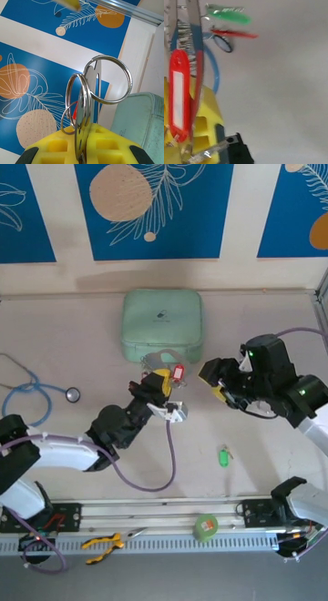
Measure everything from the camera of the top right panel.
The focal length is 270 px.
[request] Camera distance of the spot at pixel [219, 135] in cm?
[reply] 17.6
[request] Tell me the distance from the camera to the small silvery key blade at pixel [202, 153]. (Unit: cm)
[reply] 16.7
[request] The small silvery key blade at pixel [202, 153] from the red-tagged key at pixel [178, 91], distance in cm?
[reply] 4.6
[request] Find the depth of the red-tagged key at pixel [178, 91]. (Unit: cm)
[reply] 14.3
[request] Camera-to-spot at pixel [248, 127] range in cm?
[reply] 53.2
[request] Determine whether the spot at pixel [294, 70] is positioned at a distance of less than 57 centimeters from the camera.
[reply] Yes
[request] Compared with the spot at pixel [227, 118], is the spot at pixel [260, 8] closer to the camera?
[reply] Yes
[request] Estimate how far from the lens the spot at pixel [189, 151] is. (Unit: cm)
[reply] 15.6
